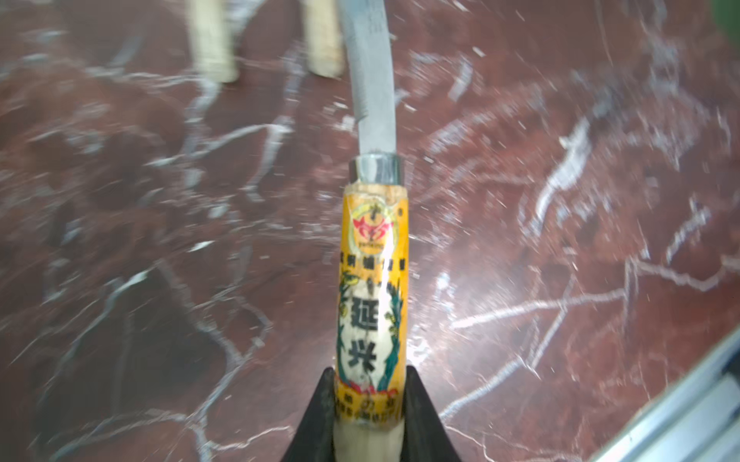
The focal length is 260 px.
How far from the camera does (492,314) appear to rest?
0.205 metres

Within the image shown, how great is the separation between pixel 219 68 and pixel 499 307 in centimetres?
26.9

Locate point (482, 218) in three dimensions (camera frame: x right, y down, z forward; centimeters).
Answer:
(9.0, -0.9, 20.9)

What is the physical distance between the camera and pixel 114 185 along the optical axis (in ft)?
0.636

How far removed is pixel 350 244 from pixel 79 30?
0.970 feet

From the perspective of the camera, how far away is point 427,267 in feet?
0.670

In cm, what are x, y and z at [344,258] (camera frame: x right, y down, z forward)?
(-0.7, 0.7, 7.0)

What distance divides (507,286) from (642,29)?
24.6 centimetres

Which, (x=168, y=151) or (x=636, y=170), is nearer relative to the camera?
(x=168, y=151)

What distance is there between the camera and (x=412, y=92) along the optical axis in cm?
21.2

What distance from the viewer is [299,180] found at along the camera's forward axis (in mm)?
203

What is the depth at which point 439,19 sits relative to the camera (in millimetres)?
218

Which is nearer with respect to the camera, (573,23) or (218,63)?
(218,63)

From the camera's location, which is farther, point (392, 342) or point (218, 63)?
point (218, 63)

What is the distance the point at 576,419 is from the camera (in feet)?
0.669

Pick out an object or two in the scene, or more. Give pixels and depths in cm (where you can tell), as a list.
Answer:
- small sickle (373,280): 6.6 cm
- grey blade (373,80)

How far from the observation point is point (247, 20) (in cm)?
20.7

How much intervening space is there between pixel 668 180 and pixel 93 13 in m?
0.484
